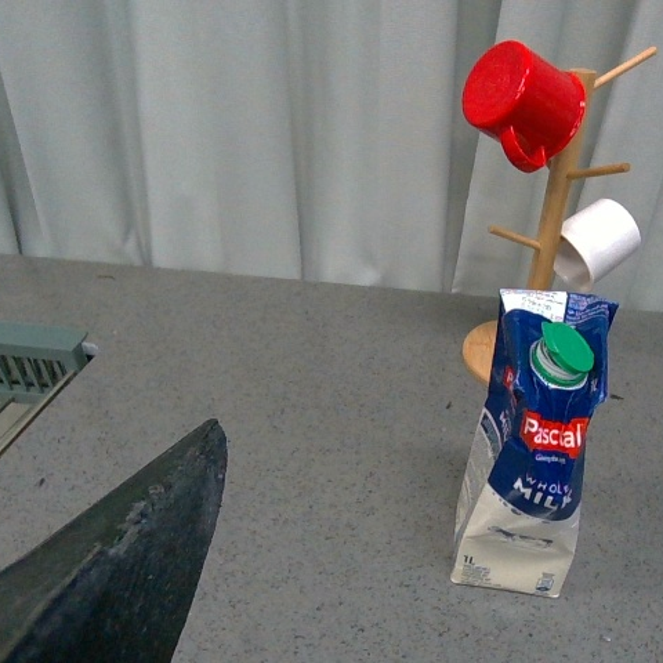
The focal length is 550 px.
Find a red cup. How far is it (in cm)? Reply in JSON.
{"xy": [529, 104], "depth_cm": 39.8}
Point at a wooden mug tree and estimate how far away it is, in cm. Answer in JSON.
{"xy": [479, 339], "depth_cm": 61.1}
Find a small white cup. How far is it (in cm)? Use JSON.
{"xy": [600, 235], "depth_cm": 50.8}
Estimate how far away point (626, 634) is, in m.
0.355
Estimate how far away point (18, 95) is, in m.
0.620
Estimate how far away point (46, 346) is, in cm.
56.9
